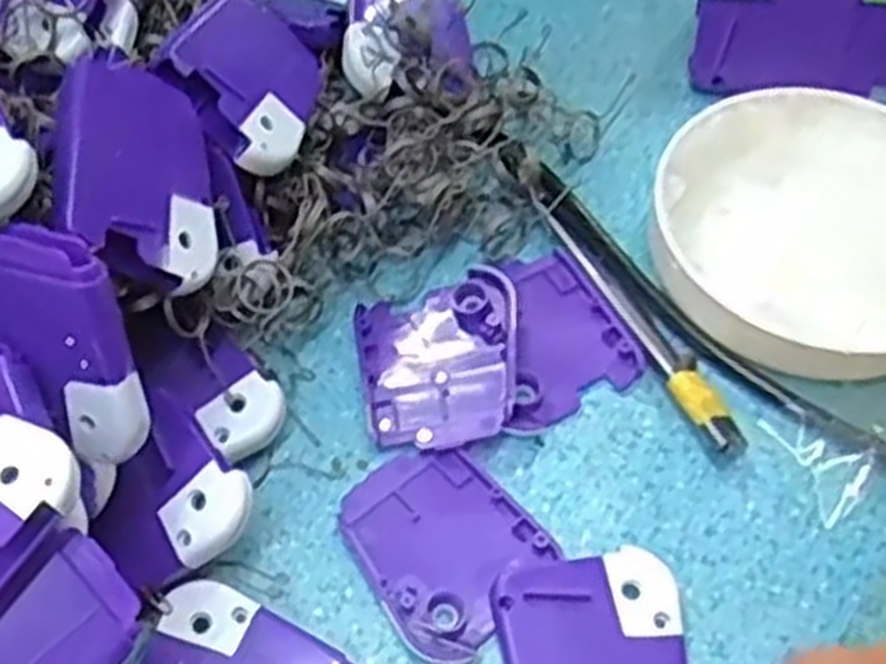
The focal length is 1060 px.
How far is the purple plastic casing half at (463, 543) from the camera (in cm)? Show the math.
Opposite edges: (350, 490), (493, 632)
Actual span ≈ 6.1 cm
Span in the image = √((493 - 350)² + (632 - 490)²) = 202 px
Distance = focal length × actual span / span in the image = 1060 × 6.1 / 202 = 32.0 cm
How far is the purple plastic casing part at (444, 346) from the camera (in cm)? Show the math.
Opposite edges: (473, 267), (473, 441)
Actual span ≈ 5.7 cm
Span in the image = 441 - 267 = 174 px
Distance = focal length × actual span / span in the image = 1060 × 5.7 / 174 = 34.7 cm
